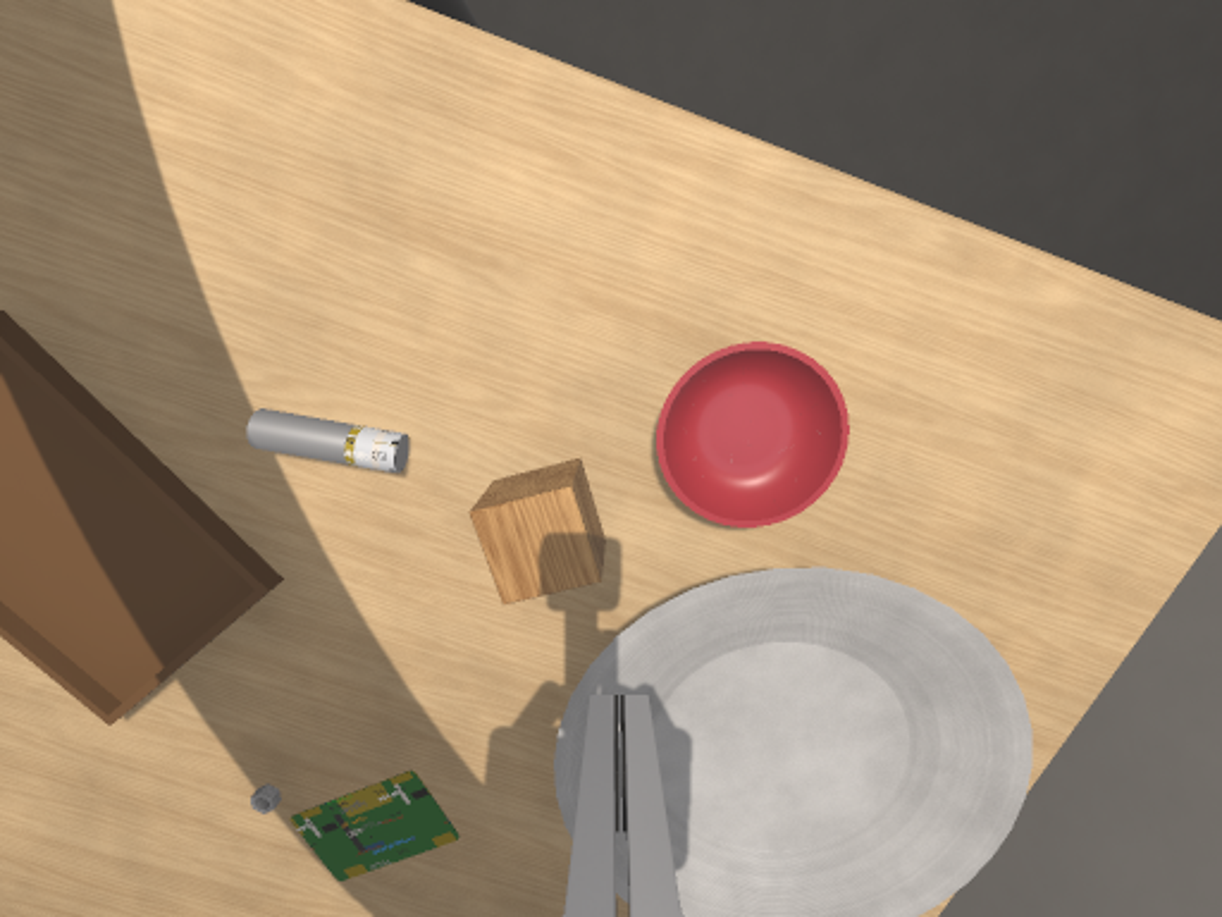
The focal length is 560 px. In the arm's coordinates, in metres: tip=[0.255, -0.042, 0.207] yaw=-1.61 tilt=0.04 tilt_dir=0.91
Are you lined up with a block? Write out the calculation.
Block: pixel (540, 531)
Where the gripper would land: (626, 501)
Offset right in the picture ~ -0.034 m
Offset up in the picture ~ 0.004 m
Picture right, in the arm's axes = (cos(yaw), sin(yaw)) = (cos(-1.61), sin(-1.61)) = (-0.039, -0.999)
Picture up, in the arm's axes = (-sin(yaw), cos(yaw)) = (0.999, -0.039)
Move = offset right * picture right + offset up * picture up = -0.034 * (-0.039, -0.999) + 0.004 * (0.999, -0.039) = (0.005, 0.034) m
New position = tip + move = (0.255, -0.042) + (0.005, 0.034) = (0.260, -0.008) m
Length of the move = sqrt(0.005**2 + 0.034**2) = 0.034 m
Lined up (within 0.02 m)? 0.034 >= 0.02, so no
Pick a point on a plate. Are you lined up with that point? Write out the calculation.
Plate: pixel (815, 743)
Where the gripper would land: (626, 501)
Offset right in the picture ~ 0.097 m
Offset up in the picture ~ -0.134 m
Picture right, in the arm's axes = (cos(yaw), sin(yaw)) = (cos(-1.61), sin(-1.61)) = (-0.039, -0.999)
Picture up, in the arm's axes = (-sin(yaw), cos(yaw)) = (0.999, -0.039)
Move = offset right * picture right + offset up * picture up = 0.097 * (-0.039, -0.999) + (-0.134) * (0.999, -0.039) = (-0.138, -0.092) m
New position = tip + move = (0.255, -0.042) + (-0.138, -0.092) = (0.117, -0.134) m
Length of the move = sqrt((-0.138)**2 + (-0.092)**2) = 0.166 m
Lined up (within 0.02 m)? 0.166 >= 0.02, so no
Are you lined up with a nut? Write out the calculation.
Nut: pixel (266, 798)
Where the gripper would land: (626, 501)
Offset right in the picture ~ -0.204 m
Offset up in the picture ~ -0.173 m
Picture right, in the arm's axes = (cos(yaw), sin(yaw)) = (cos(-1.61), sin(-1.61)) = (-0.039, -0.999)
Picture up, in the arm's axes = (-sin(yaw), cos(yaw)) = (0.999, -0.039)
Move = offset right * picture right + offset up * picture up = -0.204 * (-0.039, -0.999) + (-0.173) * (0.999, -0.039) = (-0.165, 0.211) m
New position = tip + move = (0.255, -0.042) + (-0.165, 0.211) = (0.090, 0.169) m
Length of the move = sqrt((-0.165)**2 + 0.211**2) = 0.268 m
Lined up (within 0.02 m)? 0.268 >= 0.02, so no
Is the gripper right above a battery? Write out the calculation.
Battery: pixel (328, 440)
Where the gripper would land: (626, 501)
Offset right in the picture ~ -0.129 m
Offset up in the picture ~ 0.036 m
Picture right, in the arm's axes = (cos(yaw), sin(yaw)) = (cos(-1.61), sin(-1.61)) = (-0.039, -0.999)
Picture up, in the arm's axes = (-sin(yaw), cos(yaw)) = (0.999, -0.039)
Move = offset right * picture right + offset up * picture up = -0.129 * (-0.039, -0.999) + 0.036 * (0.999, -0.039) = (0.041, 0.127) m
New position = tip + move = (0.255, -0.042) + (0.041, 0.127) = (0.296, 0.085) m
Length of the move = sqrt(0.041**2 + 0.127**2) = 0.133 m
Lined up (within 0.02 m)? 0.133 >= 0.02, so no
